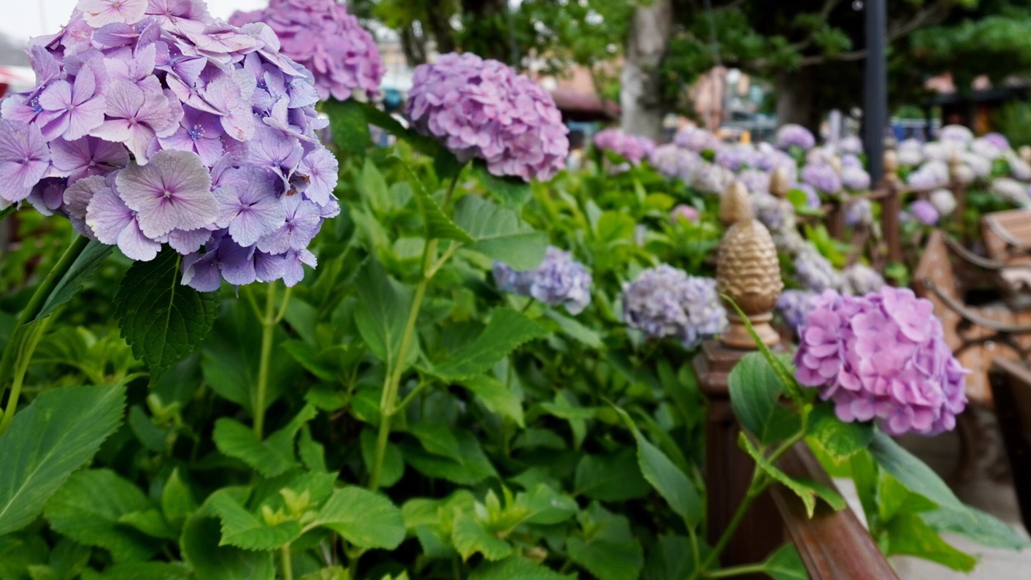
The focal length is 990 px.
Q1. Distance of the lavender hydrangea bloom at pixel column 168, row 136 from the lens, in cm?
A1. 44.5 centimetres

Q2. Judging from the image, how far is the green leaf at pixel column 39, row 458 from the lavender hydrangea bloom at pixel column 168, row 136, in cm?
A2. 21.6 centimetres

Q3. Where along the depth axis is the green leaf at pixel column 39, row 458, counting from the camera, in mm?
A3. 537 millimetres

